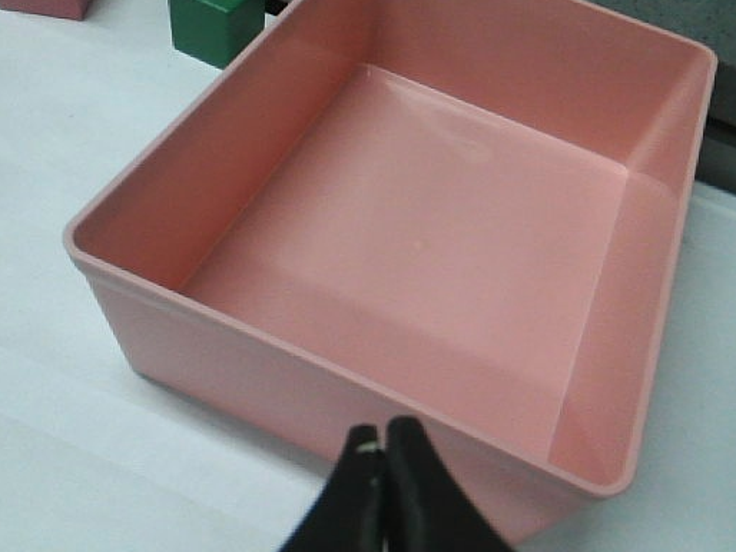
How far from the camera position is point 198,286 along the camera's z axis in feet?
1.293

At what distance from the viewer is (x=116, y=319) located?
315mm

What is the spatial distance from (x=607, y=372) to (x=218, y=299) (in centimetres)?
20.7

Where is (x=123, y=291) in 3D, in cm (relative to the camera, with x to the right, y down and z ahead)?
(-9.8, 0.6, 28.6)

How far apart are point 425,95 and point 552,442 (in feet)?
0.916

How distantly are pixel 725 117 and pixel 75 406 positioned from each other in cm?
43.1

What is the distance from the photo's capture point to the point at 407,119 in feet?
1.669

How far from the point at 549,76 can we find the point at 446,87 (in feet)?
0.255

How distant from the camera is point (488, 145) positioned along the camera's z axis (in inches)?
19.89

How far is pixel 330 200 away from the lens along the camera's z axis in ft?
1.471

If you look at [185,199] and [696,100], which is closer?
[185,199]

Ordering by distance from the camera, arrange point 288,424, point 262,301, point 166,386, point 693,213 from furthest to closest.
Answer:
point 693,213 > point 262,301 > point 166,386 > point 288,424

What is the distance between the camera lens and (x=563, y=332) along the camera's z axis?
41.4 centimetres

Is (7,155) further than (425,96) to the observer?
No

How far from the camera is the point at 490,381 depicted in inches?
15.18

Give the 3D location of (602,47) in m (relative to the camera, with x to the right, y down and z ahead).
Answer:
(0.152, -0.148, 0.458)

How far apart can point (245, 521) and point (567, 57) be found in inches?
13.89

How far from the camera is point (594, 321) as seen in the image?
0.405 m

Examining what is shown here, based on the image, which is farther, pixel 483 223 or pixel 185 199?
pixel 483 223

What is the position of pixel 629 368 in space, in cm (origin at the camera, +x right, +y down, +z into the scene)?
(11.4, 4.0, 30.7)

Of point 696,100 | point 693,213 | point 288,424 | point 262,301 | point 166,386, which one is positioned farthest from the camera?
point 693,213

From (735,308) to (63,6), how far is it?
19.77 inches

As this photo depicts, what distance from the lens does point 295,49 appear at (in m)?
0.419
